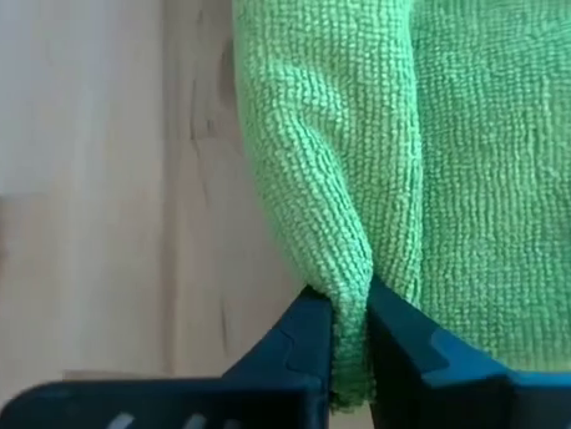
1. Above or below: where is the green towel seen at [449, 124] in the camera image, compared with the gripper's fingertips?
The green towel seen at [449, 124] appears above the gripper's fingertips in the camera image.
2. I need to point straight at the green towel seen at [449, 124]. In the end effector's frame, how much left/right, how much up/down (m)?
It's 0.030 meters to the right and 0.043 meters up.
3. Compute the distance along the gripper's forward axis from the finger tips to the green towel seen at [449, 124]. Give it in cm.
2.2 centimeters or so.
